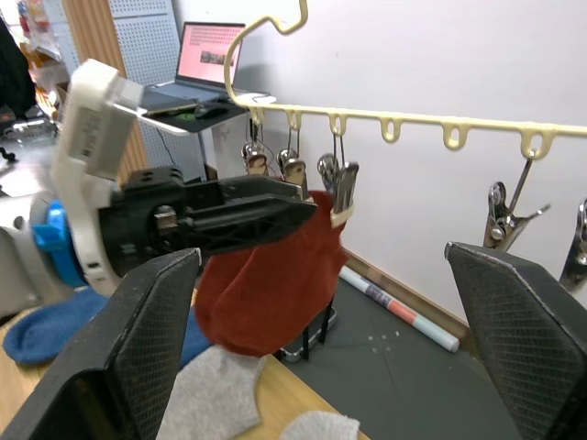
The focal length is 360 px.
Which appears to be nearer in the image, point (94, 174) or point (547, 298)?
point (547, 298)

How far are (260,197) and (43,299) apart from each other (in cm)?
11.8

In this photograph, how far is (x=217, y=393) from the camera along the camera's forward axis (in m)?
0.347

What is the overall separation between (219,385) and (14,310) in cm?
22.8

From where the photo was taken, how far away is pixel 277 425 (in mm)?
328

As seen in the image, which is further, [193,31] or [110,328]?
[193,31]

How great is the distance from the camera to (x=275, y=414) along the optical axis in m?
0.336

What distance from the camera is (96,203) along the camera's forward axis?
158mm

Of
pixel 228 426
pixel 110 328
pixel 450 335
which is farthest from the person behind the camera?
pixel 450 335

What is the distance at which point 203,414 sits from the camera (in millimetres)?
329

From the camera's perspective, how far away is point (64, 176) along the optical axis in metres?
0.147

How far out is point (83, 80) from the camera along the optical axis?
0.133m

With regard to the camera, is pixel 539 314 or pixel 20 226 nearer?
pixel 539 314

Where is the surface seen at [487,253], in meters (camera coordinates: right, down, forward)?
(0.049, 0.009, 0.091)

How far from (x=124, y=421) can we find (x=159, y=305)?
0.022 metres

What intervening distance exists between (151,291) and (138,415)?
2.3 cm

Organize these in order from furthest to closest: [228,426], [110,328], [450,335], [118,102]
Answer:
[450,335]
[228,426]
[118,102]
[110,328]

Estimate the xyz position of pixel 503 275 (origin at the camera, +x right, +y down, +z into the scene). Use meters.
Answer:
(0.046, 0.013, 0.079)

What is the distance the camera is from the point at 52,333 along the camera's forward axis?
394 mm

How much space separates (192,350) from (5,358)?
0.659 ft

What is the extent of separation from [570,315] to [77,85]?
0.531 ft

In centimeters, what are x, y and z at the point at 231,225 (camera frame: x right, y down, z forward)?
(-2.9, 0.4, 16.5)

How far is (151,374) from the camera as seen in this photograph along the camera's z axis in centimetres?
7.1
